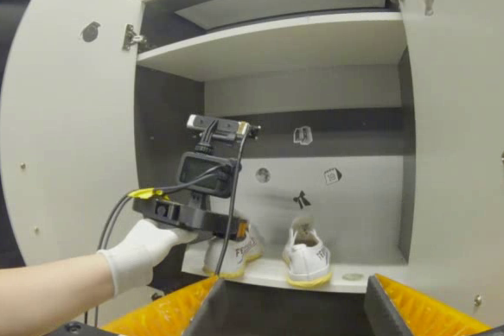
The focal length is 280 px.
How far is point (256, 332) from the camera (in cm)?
50.1
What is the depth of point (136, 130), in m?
0.465
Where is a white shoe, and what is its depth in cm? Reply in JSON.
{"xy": [305, 256], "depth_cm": 37.8}
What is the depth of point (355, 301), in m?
0.610
